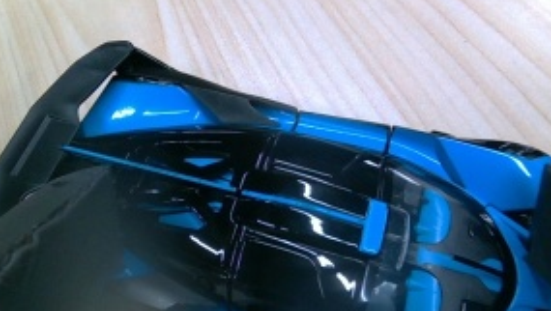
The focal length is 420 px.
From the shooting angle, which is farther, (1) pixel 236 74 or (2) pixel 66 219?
(1) pixel 236 74

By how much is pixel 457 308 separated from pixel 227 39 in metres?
0.120

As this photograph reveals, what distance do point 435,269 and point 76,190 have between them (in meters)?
0.072

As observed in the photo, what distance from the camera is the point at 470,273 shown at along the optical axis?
0.286 ft

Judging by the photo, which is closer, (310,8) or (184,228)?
(184,228)

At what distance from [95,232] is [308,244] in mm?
40

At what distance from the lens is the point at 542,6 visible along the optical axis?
152mm

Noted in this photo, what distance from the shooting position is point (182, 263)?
3.55 inches

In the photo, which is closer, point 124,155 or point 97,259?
point 97,259

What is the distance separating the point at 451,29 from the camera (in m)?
0.151

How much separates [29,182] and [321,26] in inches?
4.33

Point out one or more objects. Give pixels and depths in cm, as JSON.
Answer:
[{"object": "blue-and-black toy car", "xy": [292, 234], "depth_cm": 8.6}]

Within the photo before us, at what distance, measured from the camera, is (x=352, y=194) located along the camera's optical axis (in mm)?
90

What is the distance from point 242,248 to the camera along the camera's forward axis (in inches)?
3.47

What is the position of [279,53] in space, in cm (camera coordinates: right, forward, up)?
(0.1, 15.3, 3.7)

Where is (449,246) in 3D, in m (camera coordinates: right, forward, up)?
(0.038, 0.090, -0.020)

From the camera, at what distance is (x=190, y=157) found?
0.101 metres

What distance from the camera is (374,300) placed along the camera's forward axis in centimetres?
8.4
